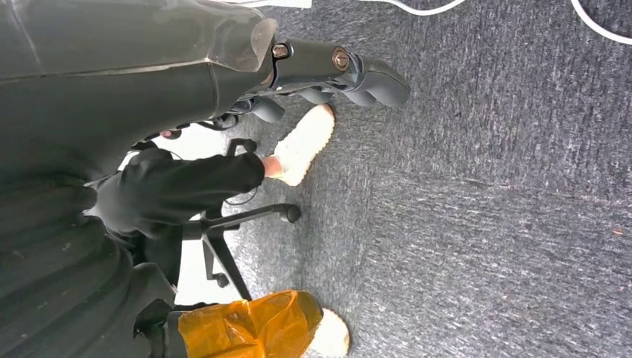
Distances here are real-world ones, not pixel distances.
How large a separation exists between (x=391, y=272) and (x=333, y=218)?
217 mm

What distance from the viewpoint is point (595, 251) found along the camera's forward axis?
449mm

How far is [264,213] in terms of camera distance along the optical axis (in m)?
0.95

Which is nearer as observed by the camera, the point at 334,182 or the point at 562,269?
the point at 562,269

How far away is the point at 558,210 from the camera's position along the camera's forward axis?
482 mm

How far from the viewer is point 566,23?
0.48m

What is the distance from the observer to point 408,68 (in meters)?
0.68

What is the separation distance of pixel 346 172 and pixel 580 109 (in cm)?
48.1

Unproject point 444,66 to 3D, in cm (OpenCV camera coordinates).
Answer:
(24.7, -22.6, 62.2)

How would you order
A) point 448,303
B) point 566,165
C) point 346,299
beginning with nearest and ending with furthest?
point 566,165 → point 448,303 → point 346,299

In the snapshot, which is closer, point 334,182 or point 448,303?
point 448,303

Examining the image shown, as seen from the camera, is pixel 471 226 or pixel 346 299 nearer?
pixel 471 226

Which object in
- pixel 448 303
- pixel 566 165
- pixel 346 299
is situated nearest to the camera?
pixel 566 165

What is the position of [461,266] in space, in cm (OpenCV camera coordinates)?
(26.8, 15.8, 59.5)

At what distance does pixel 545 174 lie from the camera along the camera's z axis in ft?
1.63

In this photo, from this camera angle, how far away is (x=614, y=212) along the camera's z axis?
0.43 m

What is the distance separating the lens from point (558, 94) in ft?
1.59

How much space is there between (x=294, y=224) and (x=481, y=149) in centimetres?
59.2

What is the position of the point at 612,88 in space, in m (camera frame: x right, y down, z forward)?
(0.407, -0.129, 0.439)

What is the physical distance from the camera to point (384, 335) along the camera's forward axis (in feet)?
2.39

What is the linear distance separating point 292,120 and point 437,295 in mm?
643

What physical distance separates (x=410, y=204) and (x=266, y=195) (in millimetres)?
583

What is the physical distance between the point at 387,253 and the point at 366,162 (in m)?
0.22
